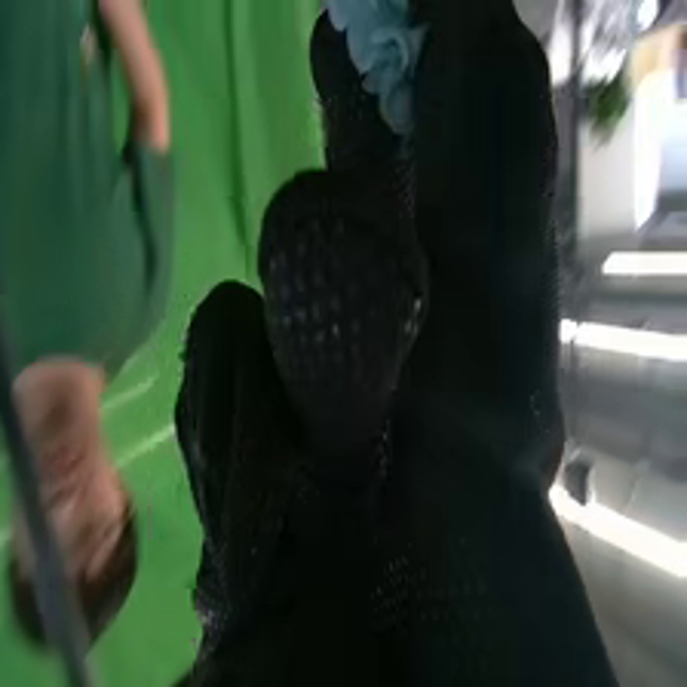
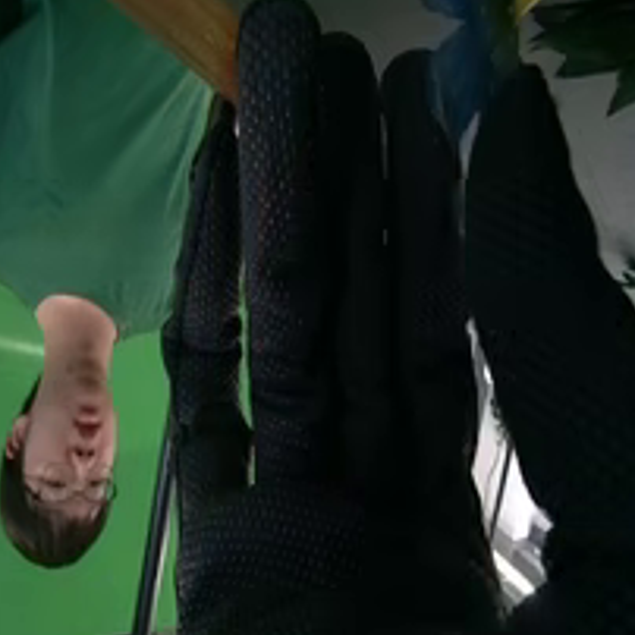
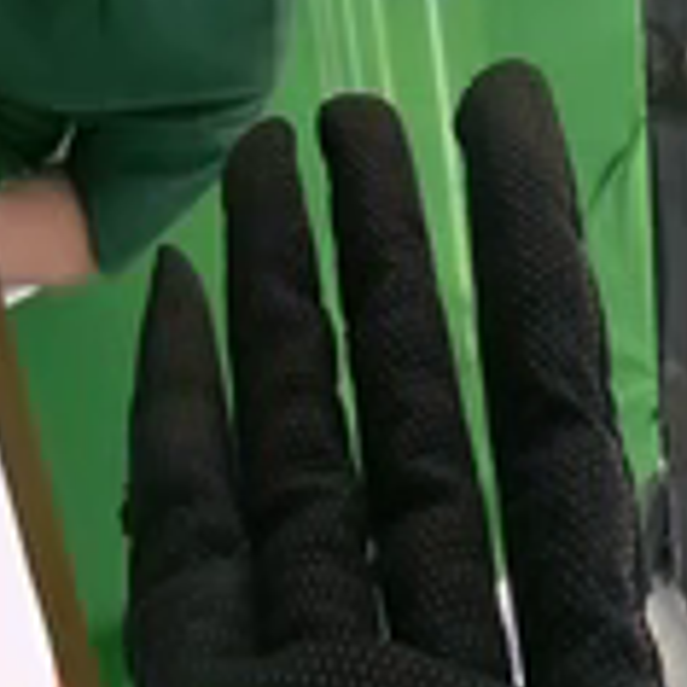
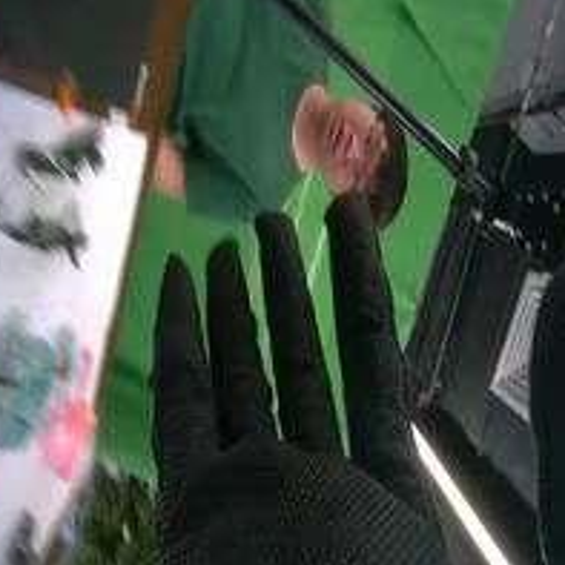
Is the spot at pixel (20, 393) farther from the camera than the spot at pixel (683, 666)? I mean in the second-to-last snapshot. no
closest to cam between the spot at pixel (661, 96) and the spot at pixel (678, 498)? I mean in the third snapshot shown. the spot at pixel (661, 96)
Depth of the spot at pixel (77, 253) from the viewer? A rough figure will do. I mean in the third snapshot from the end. 62 centimetres
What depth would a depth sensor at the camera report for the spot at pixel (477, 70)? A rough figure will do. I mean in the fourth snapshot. 150 centimetres
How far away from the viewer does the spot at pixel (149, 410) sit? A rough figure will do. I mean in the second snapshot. 132 centimetres
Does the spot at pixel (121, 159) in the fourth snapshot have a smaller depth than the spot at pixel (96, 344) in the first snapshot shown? yes
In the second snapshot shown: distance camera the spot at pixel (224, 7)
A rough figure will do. 20 centimetres
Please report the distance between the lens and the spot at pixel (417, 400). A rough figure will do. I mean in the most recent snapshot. 290 centimetres
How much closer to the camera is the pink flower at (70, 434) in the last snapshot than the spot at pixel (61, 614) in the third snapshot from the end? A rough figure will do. 93 centimetres
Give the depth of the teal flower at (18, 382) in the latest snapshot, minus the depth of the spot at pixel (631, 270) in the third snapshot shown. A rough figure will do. -133 centimetres
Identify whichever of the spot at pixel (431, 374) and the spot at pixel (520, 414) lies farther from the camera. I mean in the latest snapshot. the spot at pixel (431, 374)
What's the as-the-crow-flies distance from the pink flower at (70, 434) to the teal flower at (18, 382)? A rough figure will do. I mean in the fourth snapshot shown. 14 centimetres
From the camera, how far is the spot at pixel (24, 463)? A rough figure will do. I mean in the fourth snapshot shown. 27 centimetres
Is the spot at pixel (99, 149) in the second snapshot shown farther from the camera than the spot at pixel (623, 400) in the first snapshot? no
